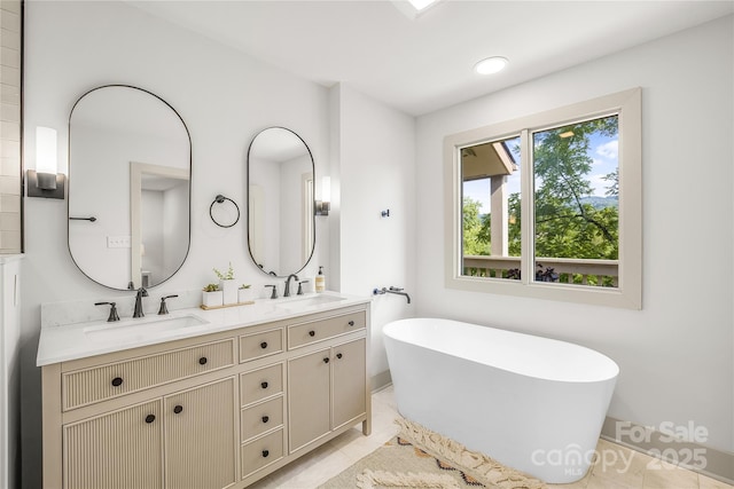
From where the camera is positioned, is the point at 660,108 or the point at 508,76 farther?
the point at 508,76

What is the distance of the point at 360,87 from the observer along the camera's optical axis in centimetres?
282

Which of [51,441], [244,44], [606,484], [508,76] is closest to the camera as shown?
[51,441]

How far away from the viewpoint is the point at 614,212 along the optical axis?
2408mm

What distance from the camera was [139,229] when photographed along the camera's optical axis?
1856 mm

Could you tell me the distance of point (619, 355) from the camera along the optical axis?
229 centimetres

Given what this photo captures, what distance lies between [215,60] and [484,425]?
2915 mm

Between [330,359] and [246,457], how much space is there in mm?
668

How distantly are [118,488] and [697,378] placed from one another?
3.09 meters

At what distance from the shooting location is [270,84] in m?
2.46

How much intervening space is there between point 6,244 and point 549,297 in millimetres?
3247

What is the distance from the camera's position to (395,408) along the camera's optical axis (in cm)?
271

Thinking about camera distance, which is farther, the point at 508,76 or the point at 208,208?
the point at 508,76

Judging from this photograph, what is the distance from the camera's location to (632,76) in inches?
87.9

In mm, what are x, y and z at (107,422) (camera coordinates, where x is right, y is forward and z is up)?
(-1026, 1306, -702)

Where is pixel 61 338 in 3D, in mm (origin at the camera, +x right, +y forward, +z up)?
(-1307, 1414, -402)

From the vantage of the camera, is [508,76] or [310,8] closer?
[310,8]

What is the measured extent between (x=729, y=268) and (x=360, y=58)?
2645mm

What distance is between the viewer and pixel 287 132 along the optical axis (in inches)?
100

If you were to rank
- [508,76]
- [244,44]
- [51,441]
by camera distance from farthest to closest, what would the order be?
[508,76] > [244,44] > [51,441]

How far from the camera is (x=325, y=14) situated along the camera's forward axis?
1909 millimetres

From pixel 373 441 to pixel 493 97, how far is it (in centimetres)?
292

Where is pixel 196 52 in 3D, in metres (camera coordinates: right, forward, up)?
(-1.08, 2.09, 1.22)
